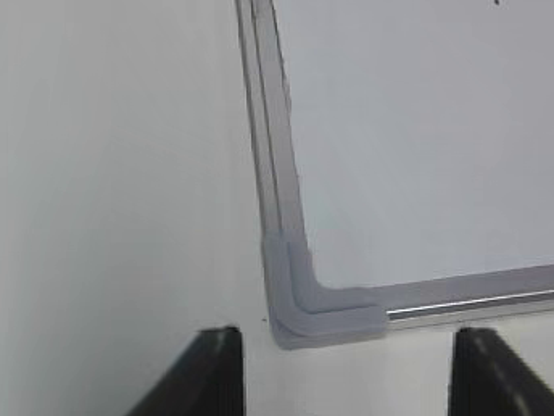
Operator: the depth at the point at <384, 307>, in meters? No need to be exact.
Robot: 0.33 meters from the camera.
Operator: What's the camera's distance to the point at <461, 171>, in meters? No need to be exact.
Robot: It's 0.35 meters away.
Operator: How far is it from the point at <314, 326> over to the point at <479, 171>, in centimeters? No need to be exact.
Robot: Close to 10 centimeters.
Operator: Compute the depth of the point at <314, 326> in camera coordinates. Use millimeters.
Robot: I'd say 319 millimeters.
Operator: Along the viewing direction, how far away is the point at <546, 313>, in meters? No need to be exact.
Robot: It's about 0.33 meters away.
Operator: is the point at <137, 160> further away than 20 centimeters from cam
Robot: Yes
